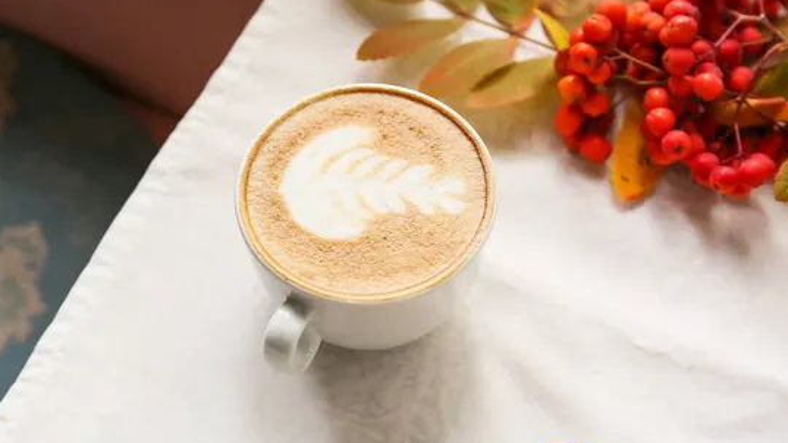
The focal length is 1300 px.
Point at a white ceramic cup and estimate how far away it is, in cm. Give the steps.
Pixel: (358, 316)
Edge pixels: (279, 368), (484, 148)
Apparent size = sqrt((484 - 279)^2 + (368 - 148)^2) = 301 px
Actual size ≈ 10.1 cm
Distance = focal length * actual size / apparent size = 1300 * 10.1 / 301 = 43.6 cm
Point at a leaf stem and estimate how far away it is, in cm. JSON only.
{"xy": [493, 25], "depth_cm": 55.2}
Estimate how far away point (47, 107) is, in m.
0.702
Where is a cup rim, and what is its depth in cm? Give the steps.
Pixel: (394, 294)
Edge pixels: (235, 209), (496, 185)
Apparent size = sqrt((496 - 235)^2 + (209 - 185)^2) = 262 px
Actual size ≈ 8.8 cm
Distance = focal length * actual size / apparent size = 1300 * 8.8 / 262 = 43.7 cm
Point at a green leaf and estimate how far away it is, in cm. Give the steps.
Pixel: (405, 37)
Edge pixels: (357, 52), (462, 21)
Apparent size = sqrt((462 - 357)^2 + (52 - 21)^2) = 109 px
Actual size ≈ 4.6 cm
Distance = focal length * actual size / apparent size = 1300 * 4.6 / 109 = 54.9 cm
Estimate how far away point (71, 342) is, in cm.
48.4
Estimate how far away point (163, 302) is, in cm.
49.2
